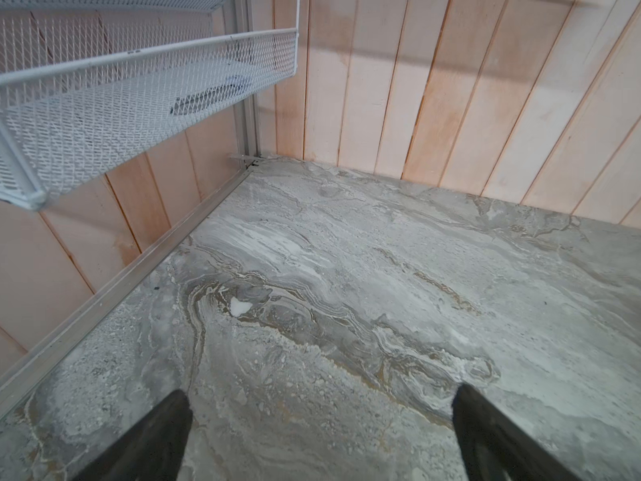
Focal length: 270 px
From the camera's viewpoint, the farther of point (113, 427) and point (397, 91) is point (397, 91).
For point (338, 16) versus point (111, 134), closer to the camera is point (111, 134).
Point (571, 120) has a depth from the camera of 38.6 centimetres.
Point (502, 334) is at a depth of 24.5 centimetres.
The Euclidean distance from point (338, 16) to point (571, 120) measures 36.0 centimetres.
The camera sees point (179, 301) at a depth of 24.7 centimetres.
A string stretched from point (397, 91) to point (179, 301) would measure 40.6 centimetres.
